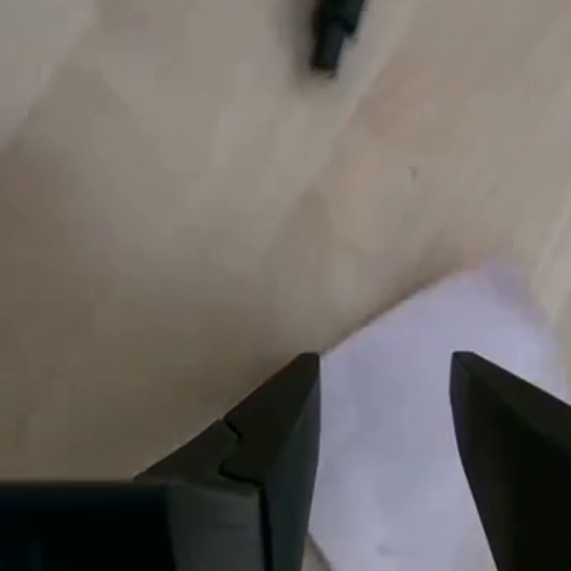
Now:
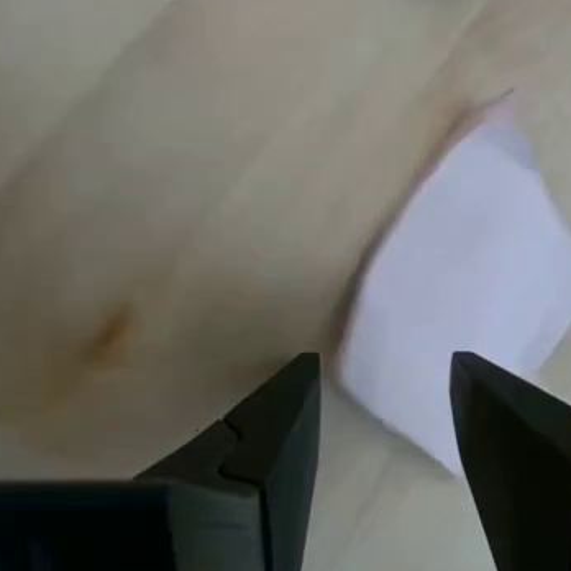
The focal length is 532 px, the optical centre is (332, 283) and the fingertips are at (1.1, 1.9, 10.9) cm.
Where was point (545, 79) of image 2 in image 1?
[457, 150]
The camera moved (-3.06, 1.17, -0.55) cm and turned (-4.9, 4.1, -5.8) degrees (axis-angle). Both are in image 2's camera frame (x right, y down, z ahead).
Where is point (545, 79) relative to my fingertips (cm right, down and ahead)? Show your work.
Match in image 1: (457, 150)
Lens distortion: small
Corrected for the turn = (457, 150) rotated by (4.9, -4.1, 5.8) degrees = (435, 115)
Parallax in x = 435 - 545 = -110 px
Pixels from centre = 435 - 332 = 103 px
Depth = (focal length * move right - pixels from centre * move ahead) / parallax = (532 * (-3.06) - 103 * (-0.55)) / (-110) = (-1627.92 - (-56.65)) / (-110) = -1571.27 / (-110) = 14.3 cm
Right of the camera = (x - centre x) * depth / focal length = (545 - 332) * 14.3 / 532 = 5.7 cm
Down from the camera = (y - centre y) * depth / focal length = (79 - 283) * 14.3 / 532 = -5.5 cm
Offset = (right, down, depth) - fingertips = (5.7, -5.5, 14.3) - (1.1, 1.9, 10.9) = (4.6, -7.4, 3.4) cm
Between the fingers? no
